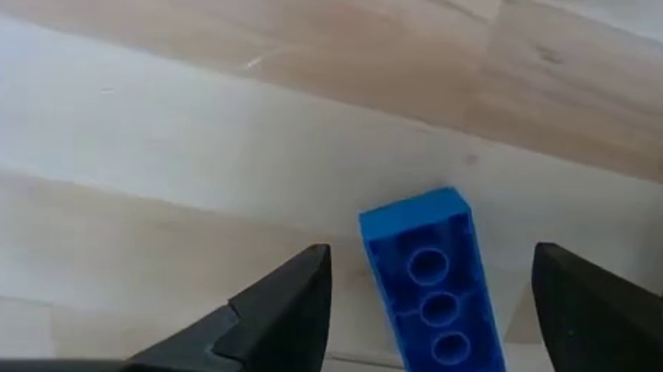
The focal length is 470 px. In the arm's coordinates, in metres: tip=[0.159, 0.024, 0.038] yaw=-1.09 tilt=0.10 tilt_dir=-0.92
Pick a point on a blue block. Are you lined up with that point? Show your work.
Blue block: at (418, 232)
Spot straight below the gripper: (408, 207)
Gap right in the picture ≈ 0.002 m
Gap up in the picture ≈ -0.005 m
Picture right, in the arm's axes = (cos(yaw), sin(yaw)) = (cos(-1.09), sin(-1.09)) = (0.462, -0.887)
Picture up, in the arm's axes = (-sin(yaw), cos(yaw)) = (0.887, 0.462)
Move = gap right × picture right + gap up × picture up = 0.002 × (0.462, -0.887) + (-0.005) × (0.887, 0.462) = (-0.004, -0.004) m
New position = tip + move = (0.159, 0.024) + (-0.004, -0.004) = (0.155, 0.020) m
Distance to move = √((-0.004)² + (-0.004)²) = 0.006 m
Lined up (within 0.02 m)? 0.006 < 0.02, so yes
